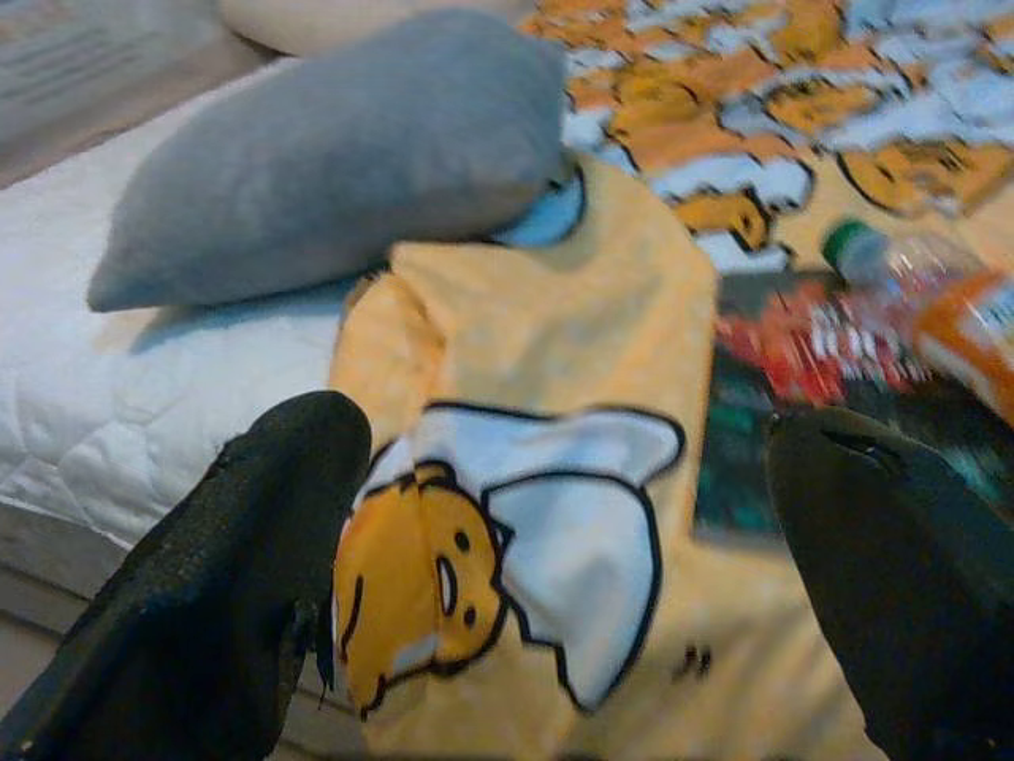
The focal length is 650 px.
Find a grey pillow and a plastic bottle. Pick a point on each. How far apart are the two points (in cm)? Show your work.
Grey pillow: pixel (417, 133), depth ≈ 43.5 cm
Plastic bottle: pixel (930, 292), depth ≈ 31.0 cm
Offset across the image ≈ 29.2 cm
Depth offset = 43.5 - 31.0 = 12.5 cm
Straight-line distance = √(offset across the image² + depth offset²) = √(29.2² + 12.5²) = 31.8 cm
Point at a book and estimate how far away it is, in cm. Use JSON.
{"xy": [797, 347], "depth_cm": 36.0}
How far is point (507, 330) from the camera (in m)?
0.37
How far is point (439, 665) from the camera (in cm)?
34.6
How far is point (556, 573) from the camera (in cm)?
31.4
